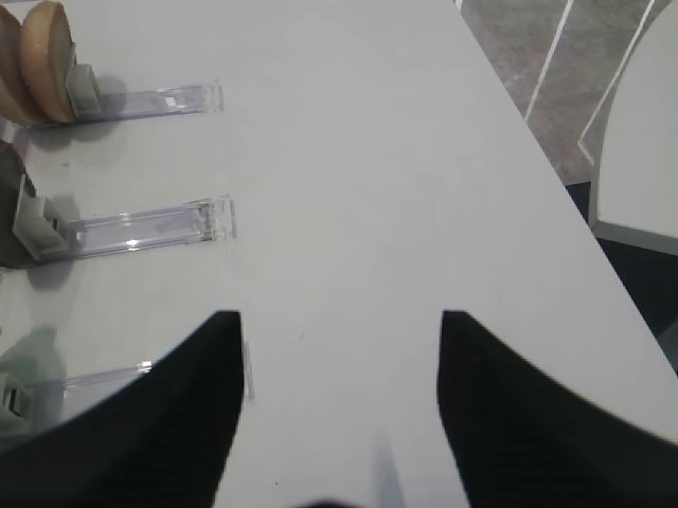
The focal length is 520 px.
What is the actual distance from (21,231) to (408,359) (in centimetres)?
27.0

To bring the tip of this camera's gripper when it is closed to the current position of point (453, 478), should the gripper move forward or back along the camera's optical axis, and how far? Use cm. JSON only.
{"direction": "forward", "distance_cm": 17.7}

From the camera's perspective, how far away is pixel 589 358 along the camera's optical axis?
13.48 inches

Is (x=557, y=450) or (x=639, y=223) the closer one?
(x=557, y=450)

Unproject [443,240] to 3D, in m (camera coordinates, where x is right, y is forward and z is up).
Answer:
(0.078, 0.397, -0.002)

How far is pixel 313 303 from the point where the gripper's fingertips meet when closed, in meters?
0.244

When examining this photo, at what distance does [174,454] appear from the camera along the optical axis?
0.076 m

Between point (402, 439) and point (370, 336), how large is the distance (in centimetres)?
6.9

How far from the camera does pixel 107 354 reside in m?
0.341

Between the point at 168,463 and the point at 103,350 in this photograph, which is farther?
the point at 103,350

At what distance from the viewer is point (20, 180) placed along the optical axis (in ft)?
1.174

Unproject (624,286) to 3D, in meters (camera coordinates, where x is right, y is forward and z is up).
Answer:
(0.207, 0.383, -0.035)

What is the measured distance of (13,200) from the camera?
343mm

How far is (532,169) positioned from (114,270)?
1.128ft

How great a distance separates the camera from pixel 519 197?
1.391ft

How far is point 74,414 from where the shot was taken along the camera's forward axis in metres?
0.318

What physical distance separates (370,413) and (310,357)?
53mm

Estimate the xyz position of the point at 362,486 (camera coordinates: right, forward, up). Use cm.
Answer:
(1.2, 29.7, -14.2)

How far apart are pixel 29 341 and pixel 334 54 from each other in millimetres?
377

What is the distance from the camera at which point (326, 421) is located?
0.318m

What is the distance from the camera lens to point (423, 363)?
0.340m

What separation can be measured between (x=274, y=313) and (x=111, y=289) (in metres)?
0.118

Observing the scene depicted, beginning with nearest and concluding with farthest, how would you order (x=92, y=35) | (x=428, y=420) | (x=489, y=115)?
(x=428, y=420), (x=489, y=115), (x=92, y=35)

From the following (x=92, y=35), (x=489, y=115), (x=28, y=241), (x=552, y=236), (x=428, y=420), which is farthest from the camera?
(x=92, y=35)

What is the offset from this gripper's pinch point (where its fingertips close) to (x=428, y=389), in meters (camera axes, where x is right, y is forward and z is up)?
(0.055, 0.207, -0.072)

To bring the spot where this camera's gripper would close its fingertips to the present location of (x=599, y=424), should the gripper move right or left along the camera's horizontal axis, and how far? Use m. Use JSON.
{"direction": "right", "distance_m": 0.036}

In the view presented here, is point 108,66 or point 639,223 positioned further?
point 108,66
